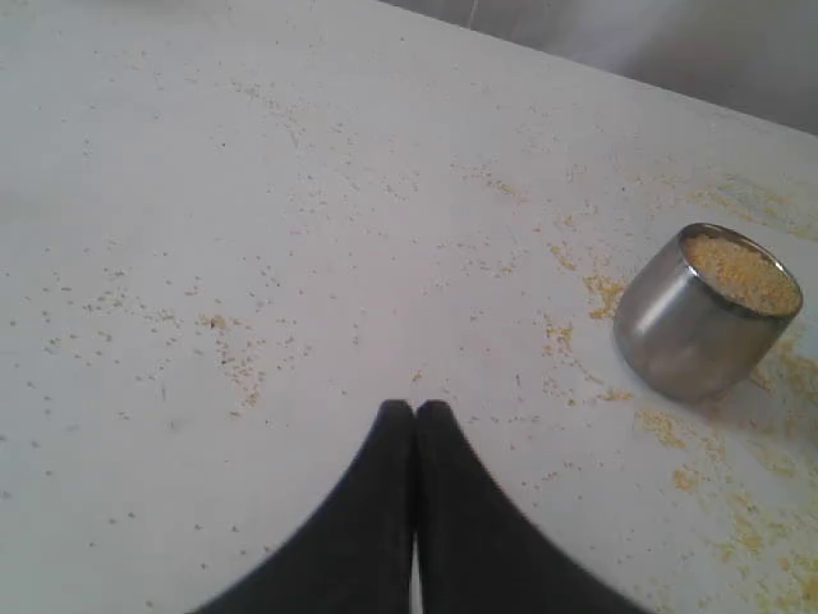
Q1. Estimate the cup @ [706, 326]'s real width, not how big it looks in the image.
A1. 3.5 inches

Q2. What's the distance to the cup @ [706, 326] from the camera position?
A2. 12.0 inches

